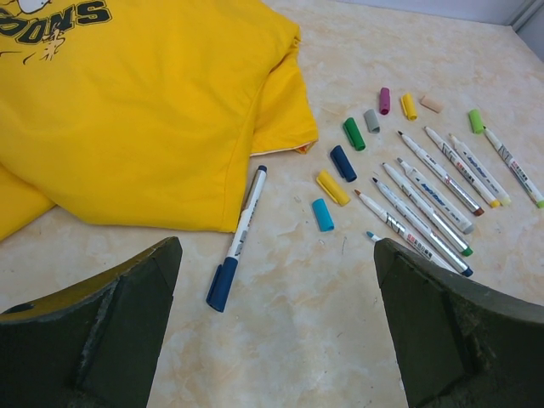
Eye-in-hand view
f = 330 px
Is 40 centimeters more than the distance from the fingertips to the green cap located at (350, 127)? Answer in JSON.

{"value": true}

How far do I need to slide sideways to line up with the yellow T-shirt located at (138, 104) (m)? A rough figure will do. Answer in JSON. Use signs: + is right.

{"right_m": -0.11}

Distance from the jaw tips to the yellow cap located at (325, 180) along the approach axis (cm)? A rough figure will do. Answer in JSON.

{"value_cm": 15}

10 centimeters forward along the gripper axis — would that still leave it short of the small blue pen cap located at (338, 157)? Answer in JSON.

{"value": true}

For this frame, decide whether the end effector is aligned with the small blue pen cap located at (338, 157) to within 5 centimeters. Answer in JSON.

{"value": false}

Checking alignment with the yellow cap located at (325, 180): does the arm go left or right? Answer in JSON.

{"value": "right"}

